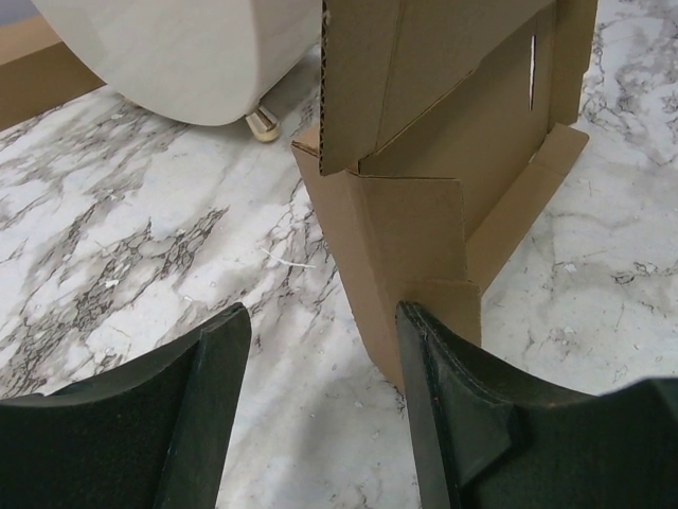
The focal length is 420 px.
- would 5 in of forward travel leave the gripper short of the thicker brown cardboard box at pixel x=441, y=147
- no
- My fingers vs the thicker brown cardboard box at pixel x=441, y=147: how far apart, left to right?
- right: 2.2 in
